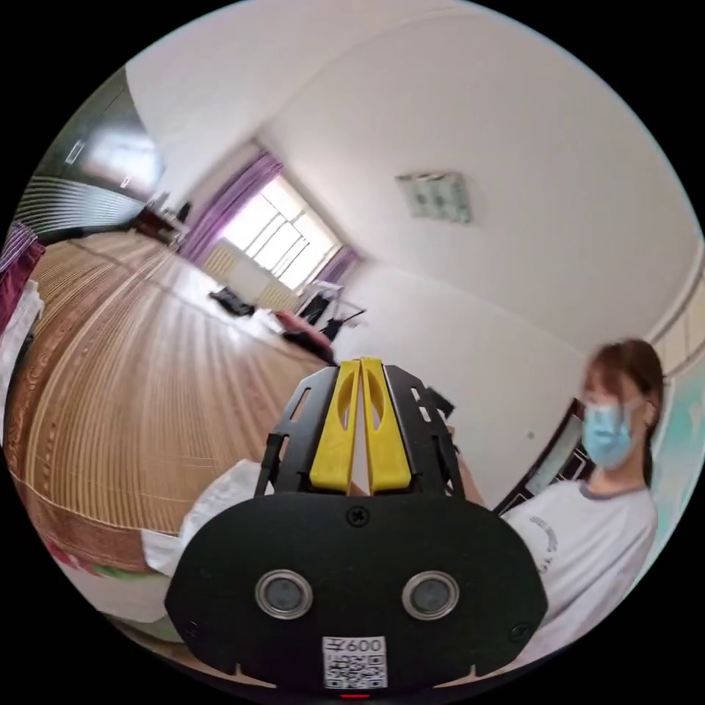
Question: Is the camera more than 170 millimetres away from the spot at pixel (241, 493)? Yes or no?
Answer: Yes.

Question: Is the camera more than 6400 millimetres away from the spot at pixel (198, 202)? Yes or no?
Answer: No.

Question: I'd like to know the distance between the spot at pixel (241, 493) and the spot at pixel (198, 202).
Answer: 4.955 metres.

